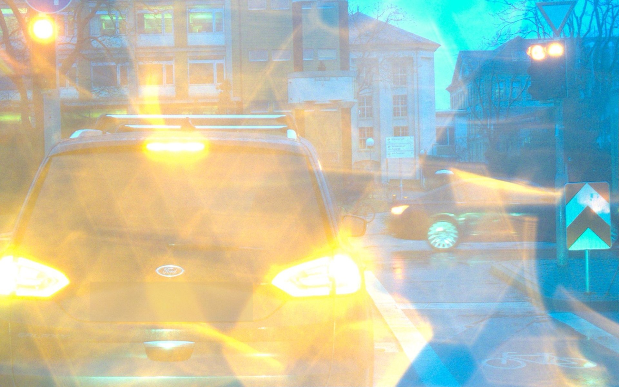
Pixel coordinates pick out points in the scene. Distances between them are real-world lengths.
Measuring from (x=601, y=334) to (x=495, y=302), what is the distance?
215cm

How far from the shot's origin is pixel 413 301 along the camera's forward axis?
41.2 ft

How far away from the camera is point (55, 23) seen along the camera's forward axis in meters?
12.6

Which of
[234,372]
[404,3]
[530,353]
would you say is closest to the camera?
[234,372]

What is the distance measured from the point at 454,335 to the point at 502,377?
2.32ft

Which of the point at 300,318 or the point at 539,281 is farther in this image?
the point at 539,281

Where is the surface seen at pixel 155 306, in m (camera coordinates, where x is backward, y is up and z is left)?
(-4.72, -0.50, 0.65)

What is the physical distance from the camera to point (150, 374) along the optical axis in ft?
15.3

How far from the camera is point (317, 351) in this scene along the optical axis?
4.68 meters

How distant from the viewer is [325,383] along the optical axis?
15.5 ft

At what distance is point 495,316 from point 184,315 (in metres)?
8.27

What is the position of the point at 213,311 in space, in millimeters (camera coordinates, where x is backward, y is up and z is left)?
(-4704, -516, 401)

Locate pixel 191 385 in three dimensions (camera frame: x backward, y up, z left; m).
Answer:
(-4.66, -0.82, 0.49)

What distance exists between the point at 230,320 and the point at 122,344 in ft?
1.57

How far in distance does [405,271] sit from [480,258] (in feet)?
2.82

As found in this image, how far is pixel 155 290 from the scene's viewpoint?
15.5 ft

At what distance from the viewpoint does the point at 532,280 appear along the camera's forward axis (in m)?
12.5

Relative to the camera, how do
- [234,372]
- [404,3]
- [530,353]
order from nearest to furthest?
[234,372] → [530,353] → [404,3]

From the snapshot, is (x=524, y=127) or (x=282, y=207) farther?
(x=524, y=127)

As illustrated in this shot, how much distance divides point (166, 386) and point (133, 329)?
0.28 m

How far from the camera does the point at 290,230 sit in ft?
15.7

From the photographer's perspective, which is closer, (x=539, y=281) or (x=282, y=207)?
(x=282, y=207)

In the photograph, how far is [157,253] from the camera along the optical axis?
474 centimetres
